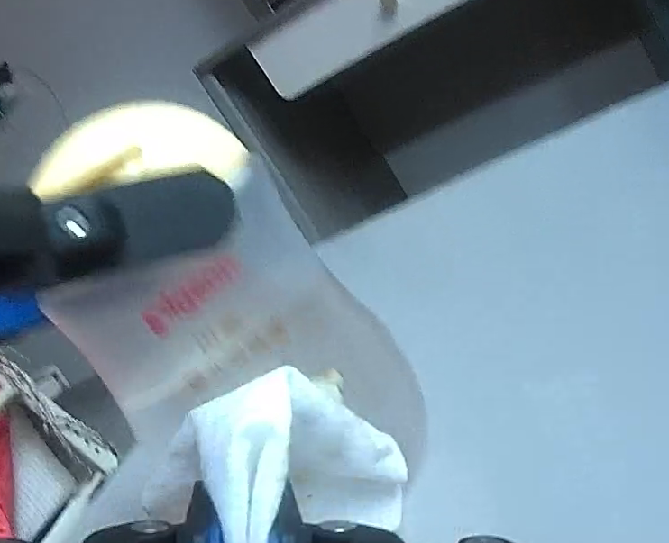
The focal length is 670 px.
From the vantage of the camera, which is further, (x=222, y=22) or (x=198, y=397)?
(x=222, y=22)

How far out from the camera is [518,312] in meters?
0.262

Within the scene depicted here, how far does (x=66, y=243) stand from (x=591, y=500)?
13.3 centimetres

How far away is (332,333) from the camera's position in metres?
0.171

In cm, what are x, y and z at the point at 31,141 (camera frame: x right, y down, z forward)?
(-102.6, -46.9, 211.3)

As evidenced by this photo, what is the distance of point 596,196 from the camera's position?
32.1 cm

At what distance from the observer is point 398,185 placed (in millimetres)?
1900

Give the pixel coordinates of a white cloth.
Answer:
(279, 447)

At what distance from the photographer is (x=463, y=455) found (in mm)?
198

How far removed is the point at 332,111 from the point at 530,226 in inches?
56.99

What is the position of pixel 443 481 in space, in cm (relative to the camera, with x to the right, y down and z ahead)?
(3.4, 6.2, 19.2)

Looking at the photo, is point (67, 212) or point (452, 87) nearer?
point (67, 212)

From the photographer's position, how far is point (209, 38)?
1840 mm

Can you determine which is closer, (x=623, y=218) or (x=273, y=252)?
(x=273, y=252)

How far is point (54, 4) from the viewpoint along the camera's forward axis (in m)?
1.854

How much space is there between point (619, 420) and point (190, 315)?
4.66 inches

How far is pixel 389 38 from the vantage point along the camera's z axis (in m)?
1.186

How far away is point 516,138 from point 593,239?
59.98 inches
